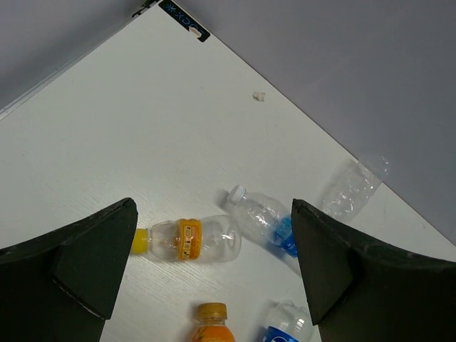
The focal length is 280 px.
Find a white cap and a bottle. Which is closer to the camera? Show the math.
White cap: at (238, 192), depth ≈ 42.7 cm
Bottle: at (209, 239), depth ≈ 38.5 cm
Depths: 38.5 < 42.7
Closer: bottle
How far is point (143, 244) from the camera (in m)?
0.358
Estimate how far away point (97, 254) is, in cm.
10.5
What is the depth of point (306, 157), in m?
0.568
